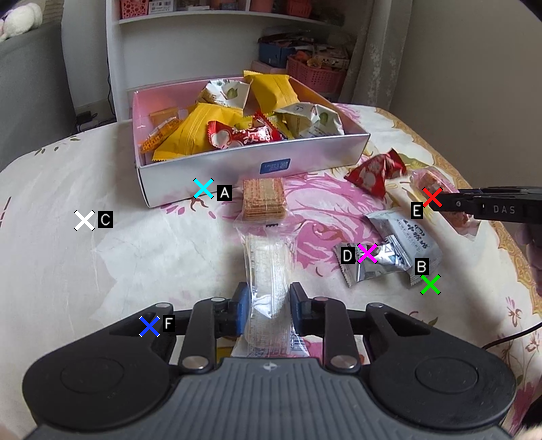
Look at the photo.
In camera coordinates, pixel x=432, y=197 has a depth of two hundred six millimetres.
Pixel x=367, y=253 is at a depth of one hundred eighty-seven millimetres.
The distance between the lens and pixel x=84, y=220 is one hundred eighty-nine millimetres.
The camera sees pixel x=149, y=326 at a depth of seventy-four millimetres.
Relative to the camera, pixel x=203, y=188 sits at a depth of two hundred twenty millimetres.
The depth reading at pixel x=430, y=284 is one hundred ninety-eight millimetres.
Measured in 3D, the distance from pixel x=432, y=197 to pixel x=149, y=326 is two hundred forty-seven millimetres.
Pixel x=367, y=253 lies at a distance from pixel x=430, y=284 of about eighty-two millimetres.
